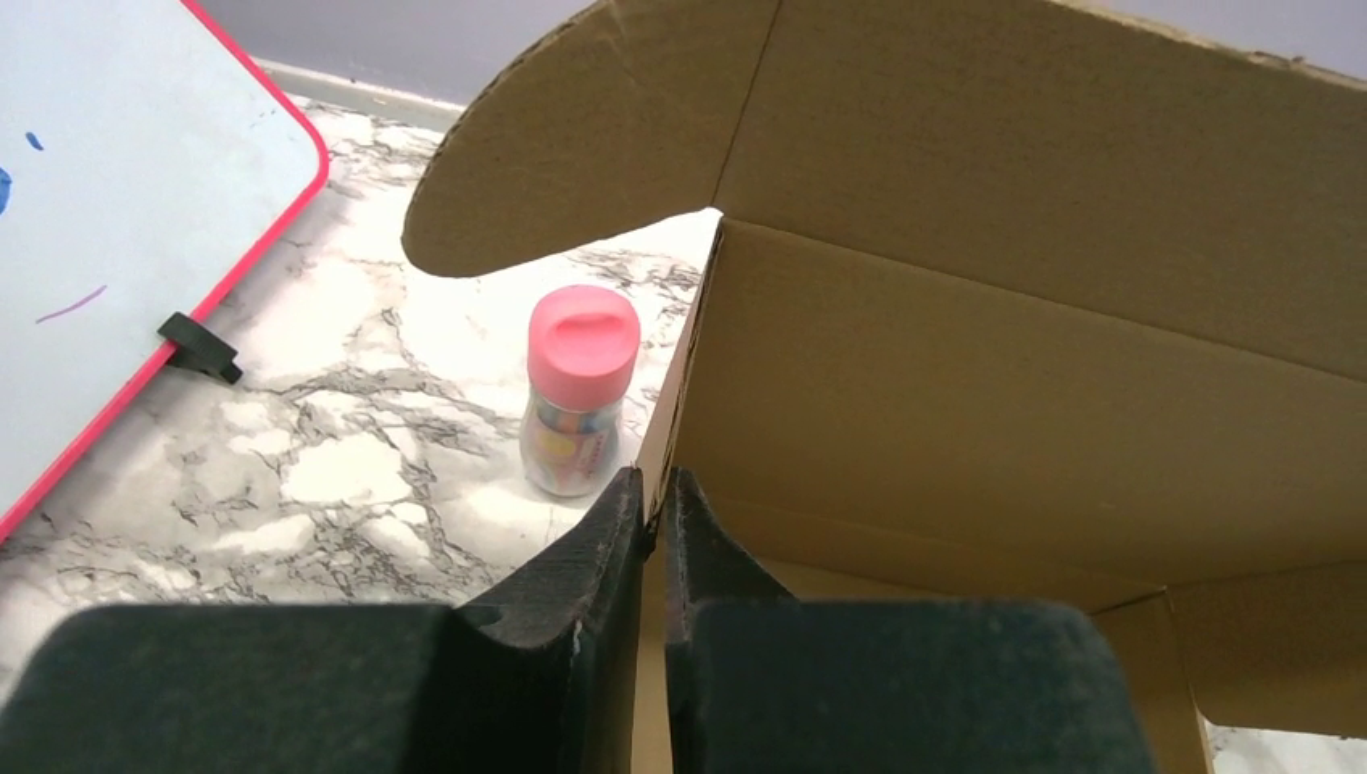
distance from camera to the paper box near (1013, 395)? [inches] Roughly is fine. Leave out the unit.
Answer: 7
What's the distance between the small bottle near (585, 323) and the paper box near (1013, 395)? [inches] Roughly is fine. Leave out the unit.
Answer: 6
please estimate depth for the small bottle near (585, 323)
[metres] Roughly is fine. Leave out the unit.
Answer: 0.26
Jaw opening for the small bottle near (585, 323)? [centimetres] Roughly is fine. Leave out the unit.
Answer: 4
